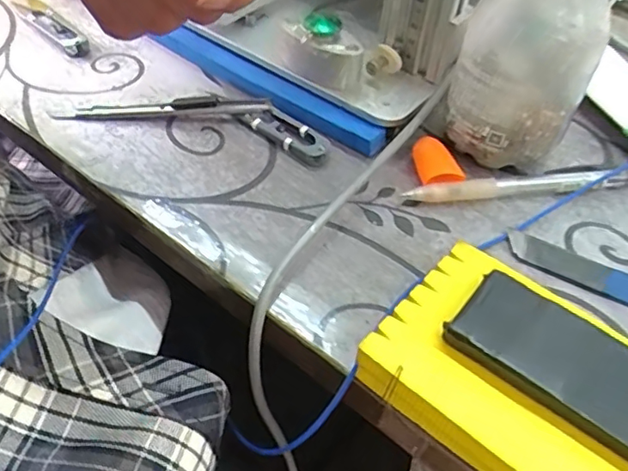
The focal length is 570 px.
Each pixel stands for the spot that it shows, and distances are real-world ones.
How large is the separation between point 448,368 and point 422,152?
14.6 centimetres

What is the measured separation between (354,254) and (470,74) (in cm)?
11.3

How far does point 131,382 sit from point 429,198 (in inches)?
7.09

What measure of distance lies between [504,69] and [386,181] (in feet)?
0.276

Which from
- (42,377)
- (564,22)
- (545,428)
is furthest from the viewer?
(564,22)

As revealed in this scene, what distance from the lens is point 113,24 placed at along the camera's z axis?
0.733ft

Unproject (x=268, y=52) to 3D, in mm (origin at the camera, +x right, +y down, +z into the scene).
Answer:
(-30, -120, 371)

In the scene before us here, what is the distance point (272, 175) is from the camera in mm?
332

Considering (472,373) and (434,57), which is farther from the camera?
(434,57)

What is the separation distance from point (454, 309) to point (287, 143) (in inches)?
6.01

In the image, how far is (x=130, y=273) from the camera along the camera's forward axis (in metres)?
0.370

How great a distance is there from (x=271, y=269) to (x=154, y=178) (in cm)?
9.6

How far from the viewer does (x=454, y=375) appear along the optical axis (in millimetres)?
225

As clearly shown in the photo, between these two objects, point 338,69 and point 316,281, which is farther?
point 338,69

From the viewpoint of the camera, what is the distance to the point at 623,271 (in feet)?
0.952

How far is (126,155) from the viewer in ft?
1.106

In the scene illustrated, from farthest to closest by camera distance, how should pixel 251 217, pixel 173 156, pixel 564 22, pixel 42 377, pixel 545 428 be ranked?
pixel 173 156 → pixel 251 217 → pixel 564 22 → pixel 42 377 → pixel 545 428

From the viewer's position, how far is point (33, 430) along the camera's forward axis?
0.231m

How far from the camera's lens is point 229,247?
29.3 cm

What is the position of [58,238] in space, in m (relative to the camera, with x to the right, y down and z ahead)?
(-0.143, 0.002, 0.311)

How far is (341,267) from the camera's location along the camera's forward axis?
0.287m

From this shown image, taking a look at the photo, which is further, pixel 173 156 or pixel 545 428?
pixel 173 156

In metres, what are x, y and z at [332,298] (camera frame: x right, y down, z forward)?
(0.009, 0.030, 0.275)
